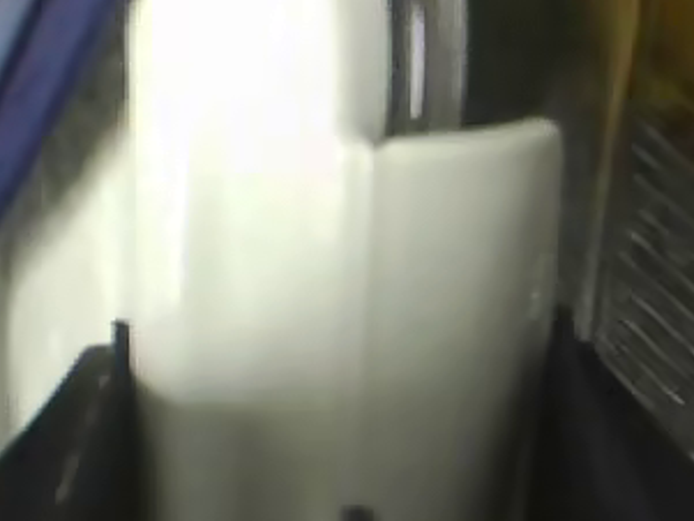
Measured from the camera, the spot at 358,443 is 9.9 centimetres away.
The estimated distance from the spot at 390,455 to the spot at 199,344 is 1.9 centimetres.
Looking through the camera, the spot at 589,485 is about 9.0 centimetres away.
